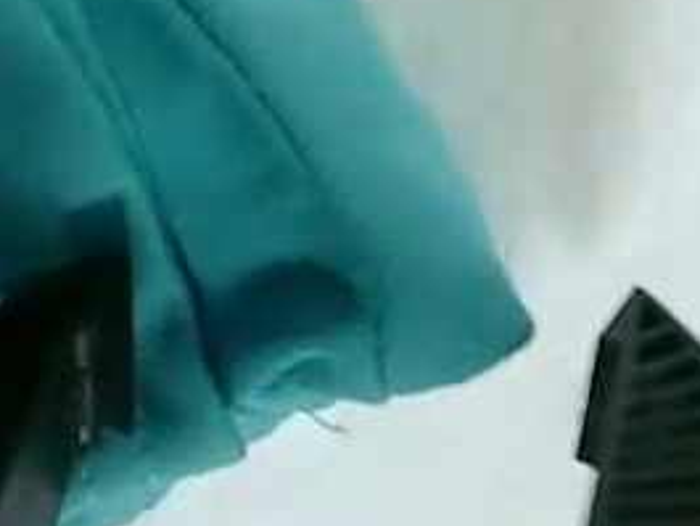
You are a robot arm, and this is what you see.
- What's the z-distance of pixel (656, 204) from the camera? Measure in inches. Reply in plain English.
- From the lens, pixel (656, 204) is about 5 inches away.
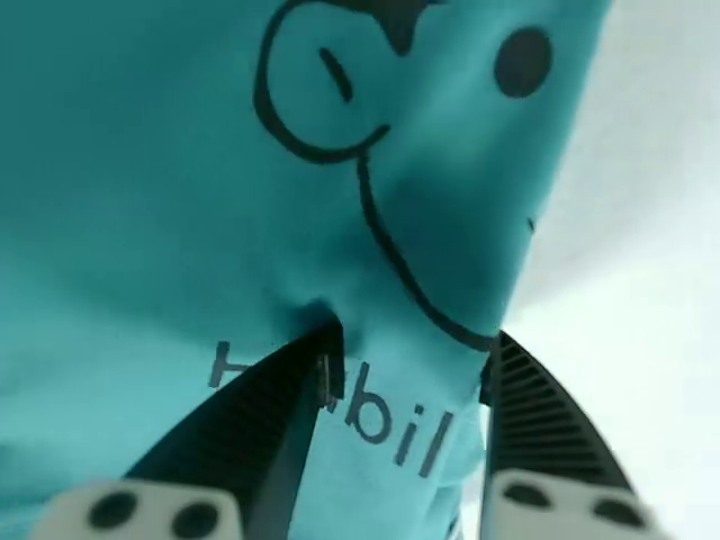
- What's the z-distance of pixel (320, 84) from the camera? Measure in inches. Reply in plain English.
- From the lens, pixel (320, 84) is about 4 inches away.
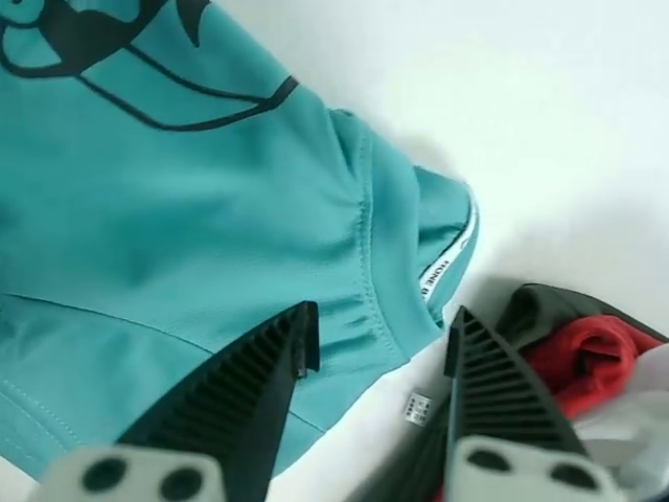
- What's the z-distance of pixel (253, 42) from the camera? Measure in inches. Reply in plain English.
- From the lens, pixel (253, 42) is about 7 inches away.
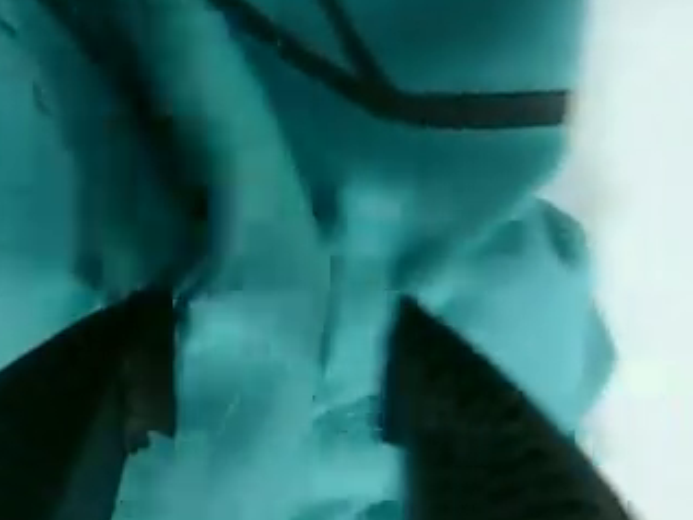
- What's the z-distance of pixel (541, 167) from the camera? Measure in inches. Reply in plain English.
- From the lens, pixel (541, 167) is about 6 inches away.
